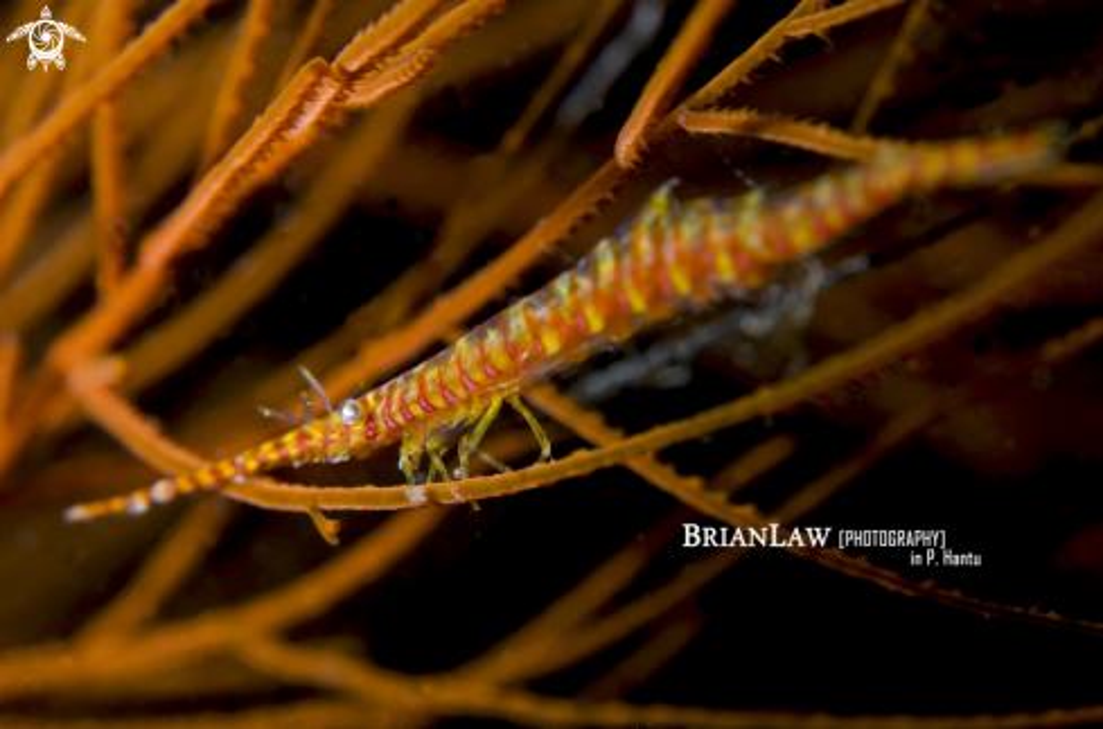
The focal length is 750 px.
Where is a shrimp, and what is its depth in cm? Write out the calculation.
Location: (607, 308)
Edges: (66, 517), (1054, 125)
Size in pixels = sqrt((1054 - 66)^2 + (517 - 125)^2) = 1063 px
Physical size: about 3.1 cm
Distance = focal length * physical size / size in pixels = 750 * 3.1 / 1063 = 2.2 cm
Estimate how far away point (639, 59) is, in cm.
3.3
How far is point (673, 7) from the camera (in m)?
0.032
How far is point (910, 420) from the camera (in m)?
0.030
